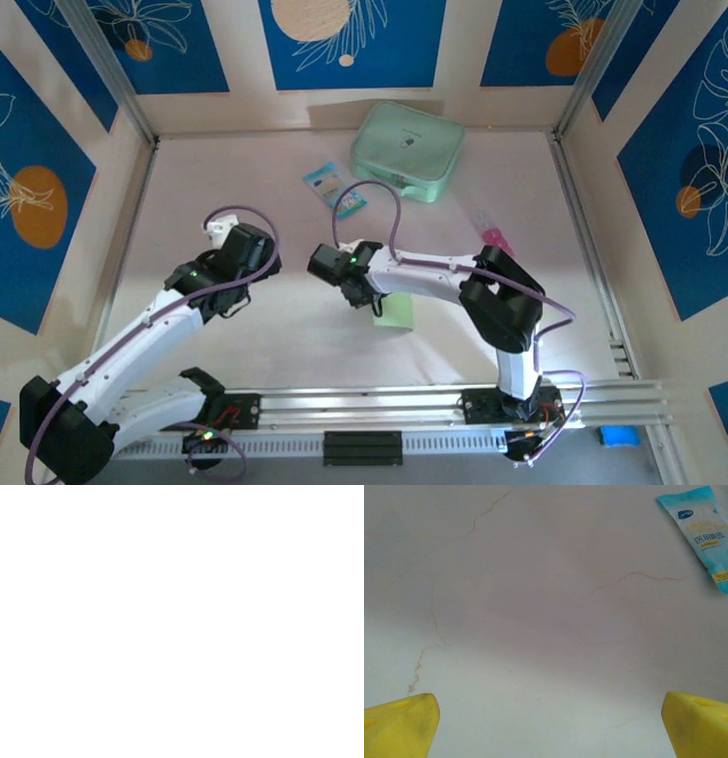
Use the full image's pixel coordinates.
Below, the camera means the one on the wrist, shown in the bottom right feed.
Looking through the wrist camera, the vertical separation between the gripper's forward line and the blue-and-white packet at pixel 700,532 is 49 millimetres up.
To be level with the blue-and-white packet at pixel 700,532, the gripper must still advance 269 millimetres.
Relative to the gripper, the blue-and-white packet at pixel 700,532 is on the right.
